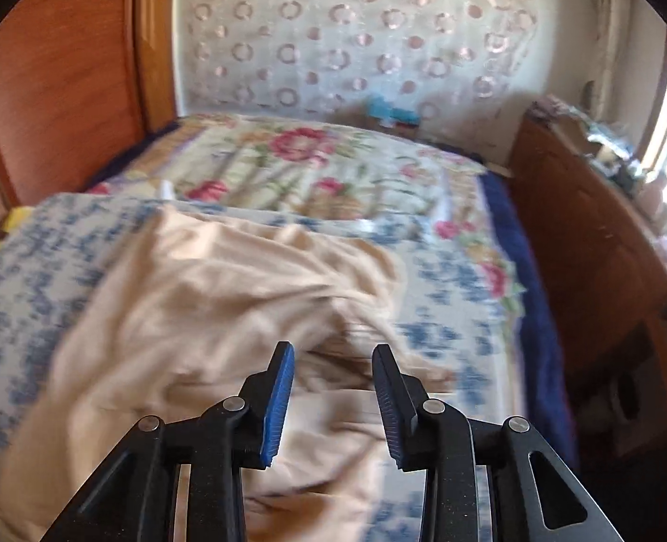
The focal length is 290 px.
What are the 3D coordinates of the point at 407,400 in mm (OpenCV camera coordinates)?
(22, 38, 79)

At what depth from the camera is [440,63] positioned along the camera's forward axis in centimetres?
131.9

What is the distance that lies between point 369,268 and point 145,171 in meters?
0.860

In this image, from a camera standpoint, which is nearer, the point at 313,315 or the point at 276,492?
the point at 276,492

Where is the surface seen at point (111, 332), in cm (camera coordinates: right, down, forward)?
(-16.0, 4.3, 16.0)

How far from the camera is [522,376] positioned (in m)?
0.450

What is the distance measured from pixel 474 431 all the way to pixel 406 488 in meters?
0.101

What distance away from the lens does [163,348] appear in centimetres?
15.5

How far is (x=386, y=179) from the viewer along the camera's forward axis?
892 millimetres

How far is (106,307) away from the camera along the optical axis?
17.4 cm

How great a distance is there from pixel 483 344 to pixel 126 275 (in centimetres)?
29.3

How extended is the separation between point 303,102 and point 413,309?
1863 mm

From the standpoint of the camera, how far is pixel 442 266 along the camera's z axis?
252mm

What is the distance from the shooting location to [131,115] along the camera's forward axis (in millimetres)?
877

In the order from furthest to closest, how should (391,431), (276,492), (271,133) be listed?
(271,133)
(276,492)
(391,431)

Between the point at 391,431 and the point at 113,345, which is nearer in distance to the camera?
the point at 391,431

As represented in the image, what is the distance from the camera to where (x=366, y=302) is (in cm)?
19.0

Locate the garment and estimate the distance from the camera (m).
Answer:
(209, 313), 0.175 m
